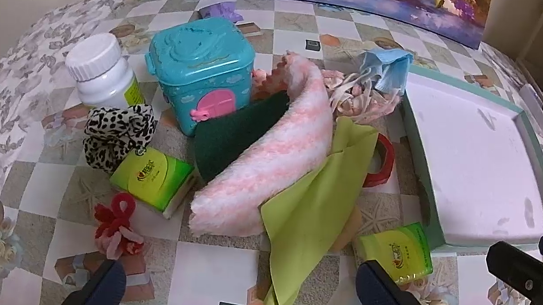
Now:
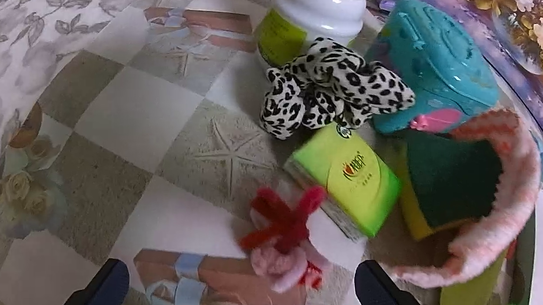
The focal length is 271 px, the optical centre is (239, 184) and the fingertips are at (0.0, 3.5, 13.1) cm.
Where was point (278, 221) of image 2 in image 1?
[105, 220]
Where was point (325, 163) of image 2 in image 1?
[125, 177]
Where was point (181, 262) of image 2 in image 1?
[75, 261]
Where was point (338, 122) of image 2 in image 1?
[134, 148]
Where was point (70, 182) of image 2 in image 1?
[22, 237]
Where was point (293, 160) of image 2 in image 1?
[111, 183]
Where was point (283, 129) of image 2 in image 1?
[104, 168]
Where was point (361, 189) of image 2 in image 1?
[150, 183]
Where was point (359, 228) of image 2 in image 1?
[156, 208]
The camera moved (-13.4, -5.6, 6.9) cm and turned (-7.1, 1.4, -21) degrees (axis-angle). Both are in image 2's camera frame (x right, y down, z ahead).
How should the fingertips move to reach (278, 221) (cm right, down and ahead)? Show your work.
Same point in image 1: (105, 220)
Lens distortion: too large to triangulate
Depth by eye ≈ 13.1 cm
Right of the camera = (x − centre x) × depth / focal length = (278 − 239) × 13.1 / 271 = 1.9 cm
Down from the camera = (y − centre y) × depth / focal length = (221 − 184) × 13.1 / 271 = 1.8 cm
Offset = (right, down, depth) − fingertips = (1.9, 1.8, 13.1) − (0.0, 3.5, 13.1) = (1.9, -1.7, 0.0) cm
Between the fingers? maybe
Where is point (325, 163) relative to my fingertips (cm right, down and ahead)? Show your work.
Same point in image 1: (125, 177)
Lens distortion: small
Without the rotation = (125, 177) rotated by (7.1, -1.4, 21) degrees = (131, 100)
Shift in x = 131 − 325 = -194 px
Pixels from centre = 131 − 239 = -108 px
Depth = (focal length × move right − pixels from centre × move ahead) / shift = (271 × (-13.4) − (-108) × 6.9) / (-194) = (-3631.4 − (-745.2)) / (-194) = -2886.2 / (-194) = 14.9 cm
Right of the camera ≈ 4.9 cm
Down from the camera ≈ -1.2 cm
Offset = (right, down, depth) − fingertips = (4.9, -1.2, 14.9) − (0.0, 3.5, 13.1) = (4.9, -4.7, 1.8) cm
Between the fingers? no
